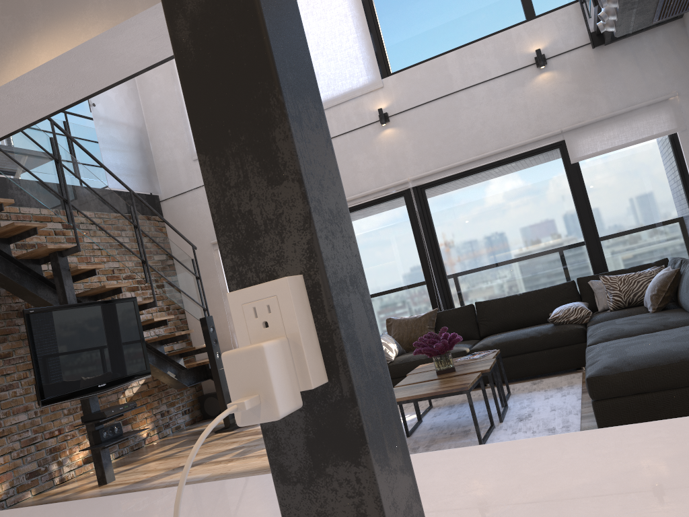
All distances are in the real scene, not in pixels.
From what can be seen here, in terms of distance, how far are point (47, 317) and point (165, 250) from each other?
5.35ft

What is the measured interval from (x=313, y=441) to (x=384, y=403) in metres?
0.08

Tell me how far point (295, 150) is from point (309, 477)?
11.3 inches

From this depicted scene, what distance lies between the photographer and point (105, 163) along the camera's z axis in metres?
6.98

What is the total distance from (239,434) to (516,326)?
2845mm

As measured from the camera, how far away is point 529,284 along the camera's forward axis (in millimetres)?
6179

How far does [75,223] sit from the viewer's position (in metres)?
5.07

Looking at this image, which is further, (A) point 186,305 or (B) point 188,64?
(A) point 186,305

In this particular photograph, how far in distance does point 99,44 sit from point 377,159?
14.7 ft

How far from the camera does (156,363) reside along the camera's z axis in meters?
6.33

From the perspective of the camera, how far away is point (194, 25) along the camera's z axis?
0.56 metres

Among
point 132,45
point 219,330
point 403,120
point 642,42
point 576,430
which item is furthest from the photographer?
point 219,330

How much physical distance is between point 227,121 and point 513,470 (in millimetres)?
564

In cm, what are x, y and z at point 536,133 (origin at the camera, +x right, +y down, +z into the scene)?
(194, -135, 603)

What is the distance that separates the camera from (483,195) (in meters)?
6.32

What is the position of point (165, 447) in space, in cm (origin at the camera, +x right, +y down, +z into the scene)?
(-183, 184, 608)

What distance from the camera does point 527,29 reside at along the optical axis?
603 centimetres

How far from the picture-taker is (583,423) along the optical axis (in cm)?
336

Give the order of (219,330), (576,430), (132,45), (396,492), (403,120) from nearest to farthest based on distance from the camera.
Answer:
(396,492)
(132,45)
(576,430)
(403,120)
(219,330)

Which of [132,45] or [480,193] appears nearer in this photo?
[132,45]

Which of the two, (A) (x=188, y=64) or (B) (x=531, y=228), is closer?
(A) (x=188, y=64)

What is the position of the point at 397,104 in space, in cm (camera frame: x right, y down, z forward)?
(59, -180, 656)

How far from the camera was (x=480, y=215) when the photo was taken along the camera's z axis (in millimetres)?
6344
